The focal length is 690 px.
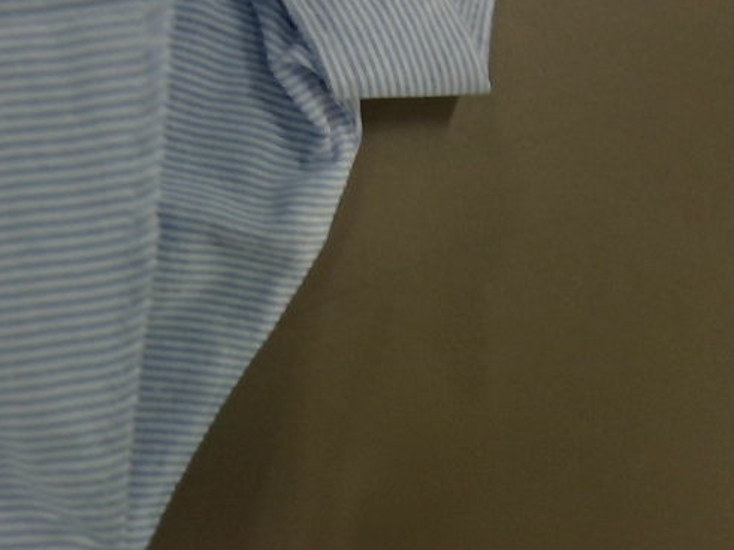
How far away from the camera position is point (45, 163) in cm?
15.3

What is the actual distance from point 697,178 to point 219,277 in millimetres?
163

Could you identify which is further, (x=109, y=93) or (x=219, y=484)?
(x=219, y=484)

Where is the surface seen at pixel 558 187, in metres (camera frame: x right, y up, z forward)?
(0.059, 0.027, 0.213)

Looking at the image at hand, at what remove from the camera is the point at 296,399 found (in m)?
0.18

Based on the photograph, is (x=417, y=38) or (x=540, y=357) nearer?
(x=417, y=38)

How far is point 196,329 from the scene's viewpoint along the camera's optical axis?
6.75 inches

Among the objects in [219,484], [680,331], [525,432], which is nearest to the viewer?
[219,484]

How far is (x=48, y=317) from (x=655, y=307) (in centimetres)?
17.9

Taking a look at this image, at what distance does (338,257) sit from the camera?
189 millimetres

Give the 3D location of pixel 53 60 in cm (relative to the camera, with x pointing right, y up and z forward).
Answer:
(-7.1, 4.9, 15.5)

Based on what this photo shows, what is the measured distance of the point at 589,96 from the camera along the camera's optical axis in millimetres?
218

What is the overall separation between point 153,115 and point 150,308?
0.04 meters

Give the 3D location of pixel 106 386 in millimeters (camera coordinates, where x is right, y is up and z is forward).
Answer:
(-59, -25, 156)

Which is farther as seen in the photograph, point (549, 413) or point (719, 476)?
point (719, 476)

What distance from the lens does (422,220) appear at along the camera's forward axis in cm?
19.7

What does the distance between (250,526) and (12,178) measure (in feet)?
0.34

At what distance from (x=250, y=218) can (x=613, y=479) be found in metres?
0.14

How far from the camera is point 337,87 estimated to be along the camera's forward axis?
0.577 feet

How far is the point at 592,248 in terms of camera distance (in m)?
0.22

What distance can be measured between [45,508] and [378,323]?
0.09 meters

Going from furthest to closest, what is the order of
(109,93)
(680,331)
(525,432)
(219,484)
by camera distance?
(680,331), (525,432), (219,484), (109,93)

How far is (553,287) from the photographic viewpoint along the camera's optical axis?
21.2 cm
